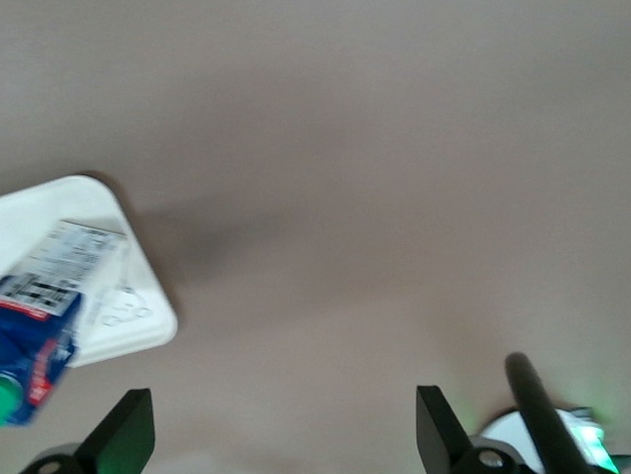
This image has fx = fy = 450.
Comparing the surface at column 211, row 153 and the surface at column 466, row 320, the smaller distance from the camera belongs to the surface at column 211, row 153.
Of the two, the surface at column 495, row 207 and the surface at column 186, row 362, the farther is the surface at column 186, row 362.
The surface at column 462, row 218 lies at a distance from the surface at column 211, row 153 of about 10.8 inches.
The depth of the surface at column 545, row 180 is 18.5 inches.
Measured from the camera, the surface at column 462, row 218 is 19.2 inches away.
The surface at column 624, row 84 sits 16.9 inches from the camera.
